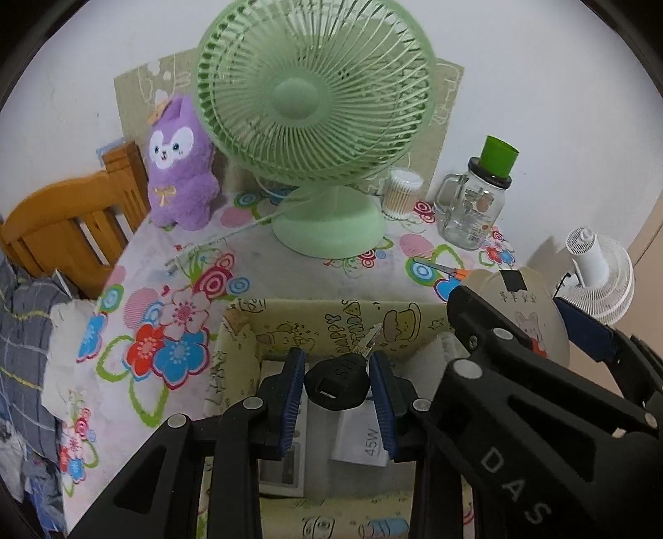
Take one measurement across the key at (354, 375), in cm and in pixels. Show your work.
Real size ≈ 2.4 cm
Endpoints: (341, 355), (367, 394)
Size in the image = √((367 - 341)² + (394 - 355)²) = 47 px
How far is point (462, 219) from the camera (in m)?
0.349
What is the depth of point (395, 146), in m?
0.198
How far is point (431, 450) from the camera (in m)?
0.057
